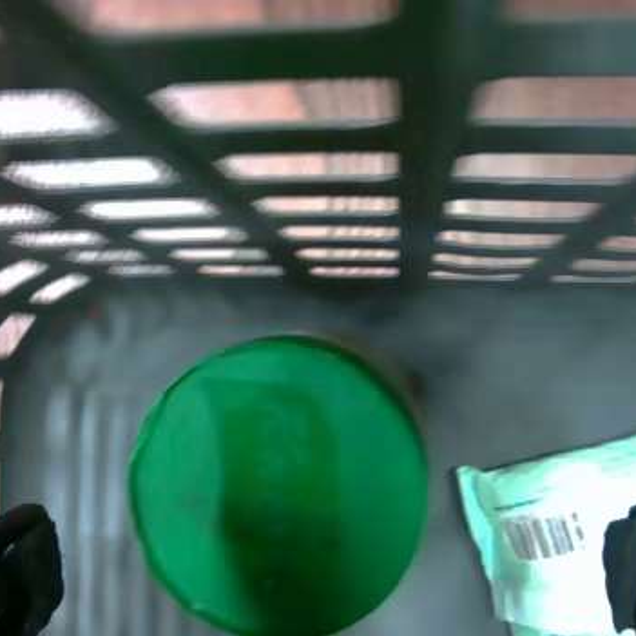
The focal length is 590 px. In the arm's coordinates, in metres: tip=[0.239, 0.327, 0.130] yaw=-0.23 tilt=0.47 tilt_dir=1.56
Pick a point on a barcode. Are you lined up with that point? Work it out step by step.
Barcode: pixel (544, 537)
Going straight down, the gripper lands at: (352, 489)
Offset right in the image ≈ 0.053 m
Offset up in the image ≈ -0.029 m
Image right, in the arm's axes = (cos(yaw), sin(yaw)) = (cos(-0.23), sin(-0.23)) = (0.974, -0.228)
Image up, in the arm's axes = (-sin(yaw), cos(yaw)) = (0.228, 0.974)
Move = offset right · image right + offset up · image up = 0.053 · (0.974, -0.228) + (-0.029) · (0.228, 0.974) = (0.045, -0.040) m
New position = tip + move = (0.239, 0.327) + (0.045, -0.040) = (0.284, 0.287) m
Length of the move = √(0.045² + (-0.040)²) = 0.060 m
Lined up (within 0.02 m)? 0.060 ≥ 0.02, so no
